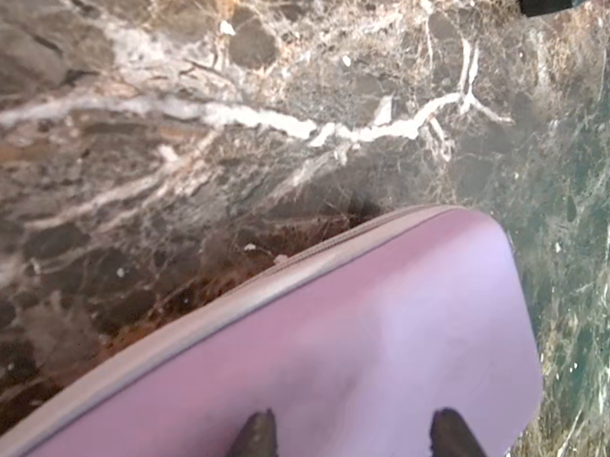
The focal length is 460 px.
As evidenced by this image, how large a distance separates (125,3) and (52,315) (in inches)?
2.69

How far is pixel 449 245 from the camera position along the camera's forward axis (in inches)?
5.45

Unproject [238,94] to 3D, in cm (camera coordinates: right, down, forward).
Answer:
(-1.9, -3.6, 13.1)

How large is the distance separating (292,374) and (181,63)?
0.077 meters

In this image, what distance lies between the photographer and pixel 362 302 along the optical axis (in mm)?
118

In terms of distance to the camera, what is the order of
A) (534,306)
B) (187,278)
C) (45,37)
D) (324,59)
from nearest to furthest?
(45,37), (187,278), (324,59), (534,306)

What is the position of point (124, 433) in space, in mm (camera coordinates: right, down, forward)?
(-31, 33, 90)

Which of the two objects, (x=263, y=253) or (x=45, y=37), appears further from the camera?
(x=263, y=253)

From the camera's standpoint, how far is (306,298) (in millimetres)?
113

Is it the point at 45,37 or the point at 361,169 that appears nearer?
the point at 45,37

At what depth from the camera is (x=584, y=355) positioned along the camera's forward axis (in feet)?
1.023

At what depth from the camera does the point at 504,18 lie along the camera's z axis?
22.4 centimetres

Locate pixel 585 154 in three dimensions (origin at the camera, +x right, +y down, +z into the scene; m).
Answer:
(0.196, -0.049, 0.304)

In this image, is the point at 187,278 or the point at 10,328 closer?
the point at 10,328

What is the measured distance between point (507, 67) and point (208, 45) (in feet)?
0.565

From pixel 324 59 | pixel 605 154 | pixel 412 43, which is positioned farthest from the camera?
pixel 605 154

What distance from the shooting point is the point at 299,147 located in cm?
14.6

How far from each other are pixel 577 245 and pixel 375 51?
0.719 feet

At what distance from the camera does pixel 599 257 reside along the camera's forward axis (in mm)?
327

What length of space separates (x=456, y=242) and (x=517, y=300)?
0.036 m

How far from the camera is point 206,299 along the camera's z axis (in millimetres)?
130

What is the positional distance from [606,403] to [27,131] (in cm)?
39.7

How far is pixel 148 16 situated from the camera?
11.4cm
